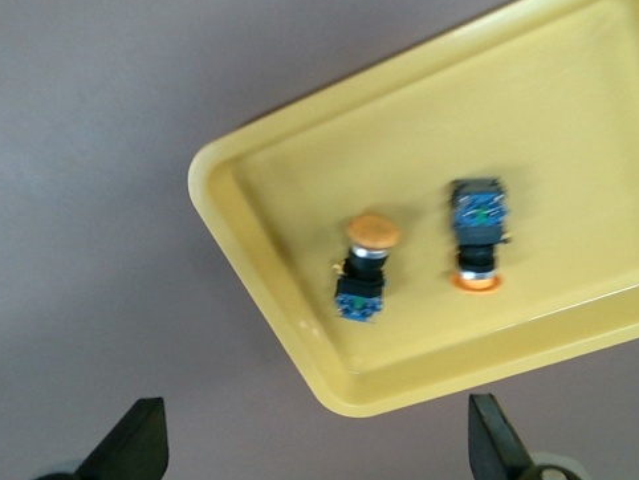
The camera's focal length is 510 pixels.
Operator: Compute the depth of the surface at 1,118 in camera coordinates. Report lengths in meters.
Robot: 0.384 m from the camera.
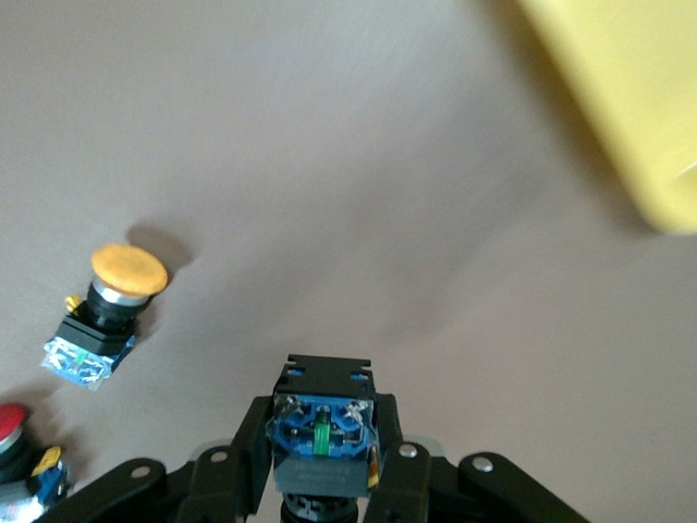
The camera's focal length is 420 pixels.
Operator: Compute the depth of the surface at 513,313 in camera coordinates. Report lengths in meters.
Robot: 0.270 m from the camera.
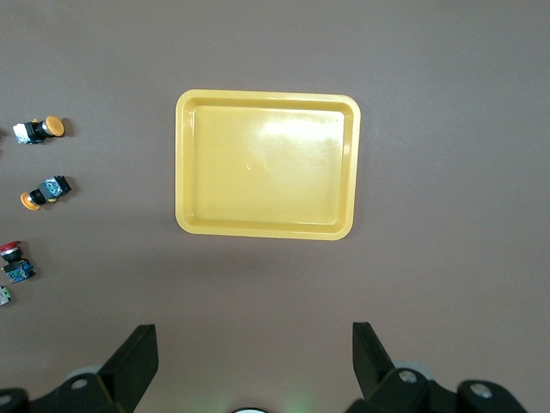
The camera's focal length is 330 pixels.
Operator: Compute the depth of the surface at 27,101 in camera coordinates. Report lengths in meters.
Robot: 0.637 m from the camera.
